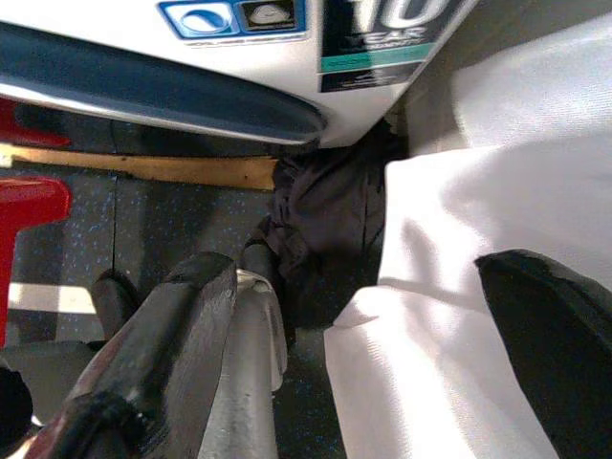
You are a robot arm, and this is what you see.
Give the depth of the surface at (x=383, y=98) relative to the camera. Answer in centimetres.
Close to 24.7cm.
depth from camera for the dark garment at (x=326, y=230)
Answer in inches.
I'd say 23.2in.
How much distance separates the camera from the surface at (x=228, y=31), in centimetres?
Around 13.5cm.
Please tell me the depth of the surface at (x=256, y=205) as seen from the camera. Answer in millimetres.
Close to 648mm.
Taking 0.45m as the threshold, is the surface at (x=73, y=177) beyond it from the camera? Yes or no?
yes
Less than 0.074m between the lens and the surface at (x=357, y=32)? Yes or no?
no
